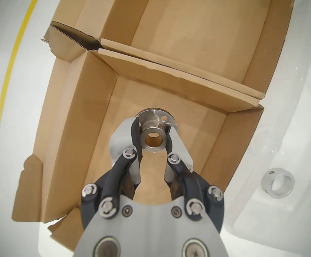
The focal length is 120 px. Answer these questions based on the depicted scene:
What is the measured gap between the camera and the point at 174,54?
0.194 meters

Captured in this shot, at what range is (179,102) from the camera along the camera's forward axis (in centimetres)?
19.7

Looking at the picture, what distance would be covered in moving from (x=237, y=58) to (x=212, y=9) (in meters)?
0.095

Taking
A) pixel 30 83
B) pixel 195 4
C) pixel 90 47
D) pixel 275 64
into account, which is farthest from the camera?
pixel 30 83

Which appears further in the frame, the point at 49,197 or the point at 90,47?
the point at 49,197

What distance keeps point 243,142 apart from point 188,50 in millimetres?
165

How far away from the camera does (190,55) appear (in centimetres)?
19.0

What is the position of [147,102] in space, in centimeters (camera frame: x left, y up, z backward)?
(0.8, 4.8, -20.6)

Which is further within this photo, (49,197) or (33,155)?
(33,155)

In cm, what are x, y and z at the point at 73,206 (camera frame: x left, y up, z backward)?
(16.6, -16.2, -23.4)

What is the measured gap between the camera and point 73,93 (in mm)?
161

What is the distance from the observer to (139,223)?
0.178 ft

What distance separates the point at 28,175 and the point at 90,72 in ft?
1.071

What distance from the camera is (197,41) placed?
187 mm

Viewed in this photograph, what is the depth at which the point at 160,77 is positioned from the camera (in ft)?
0.510

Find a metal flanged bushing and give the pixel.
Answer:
[154, 138]

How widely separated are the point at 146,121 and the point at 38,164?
399 millimetres

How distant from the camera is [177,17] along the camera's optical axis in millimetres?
189
